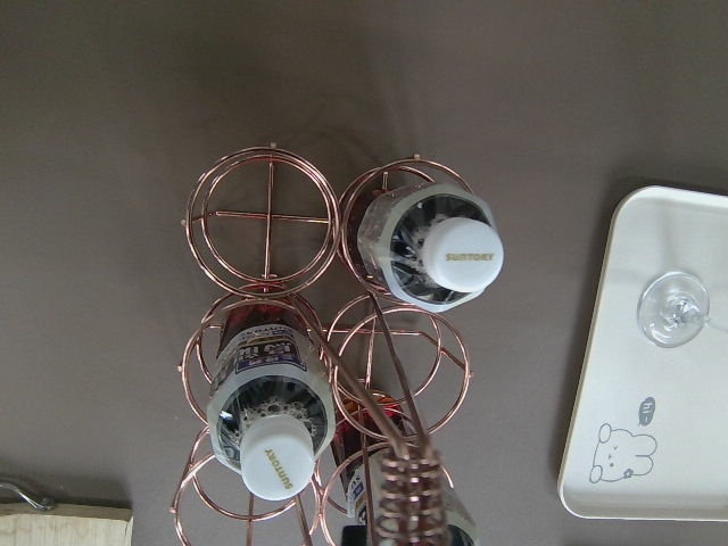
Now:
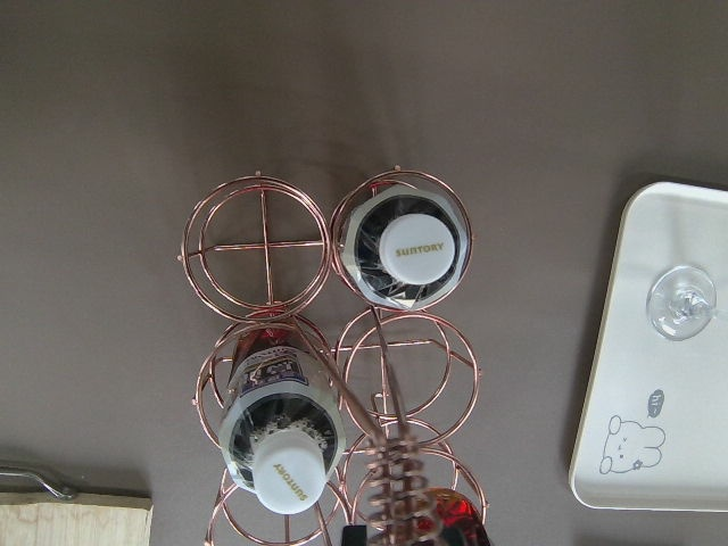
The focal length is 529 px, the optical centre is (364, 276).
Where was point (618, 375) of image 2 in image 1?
[608, 383]
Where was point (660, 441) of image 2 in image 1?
[651, 450]
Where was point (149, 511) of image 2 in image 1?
[129, 522]
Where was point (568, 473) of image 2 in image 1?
[557, 482]
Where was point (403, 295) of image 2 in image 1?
moved
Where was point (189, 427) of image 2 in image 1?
[169, 436]
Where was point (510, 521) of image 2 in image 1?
[498, 530]
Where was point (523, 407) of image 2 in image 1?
[511, 415]
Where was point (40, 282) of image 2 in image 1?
[15, 290]
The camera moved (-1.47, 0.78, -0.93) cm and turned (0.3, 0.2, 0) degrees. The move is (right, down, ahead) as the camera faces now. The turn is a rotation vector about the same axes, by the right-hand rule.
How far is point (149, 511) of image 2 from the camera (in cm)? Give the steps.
Match in image 1: (129, 522)
Lens distortion: small
With the camera's turn undone = (129, 522) rotated by (-0.3, -0.2, 0) degrees = (126, 526)
Shift in x = 126 - 149 = -23 px
Pixels from centre = 126 - 364 = -238 px
Depth = (focal length × move right - pixels from centre × move ahead) / shift = (529 × (-1.47) - (-238) × (-0.93)) / (-23) = (-777.63 - 221.34) / (-23) = -998.97 / (-23) = 43.4 cm
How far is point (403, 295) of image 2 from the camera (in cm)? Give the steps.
Match in image 1: it moved, so can't triangulate
Depth by eye ≈ 26.1 cm
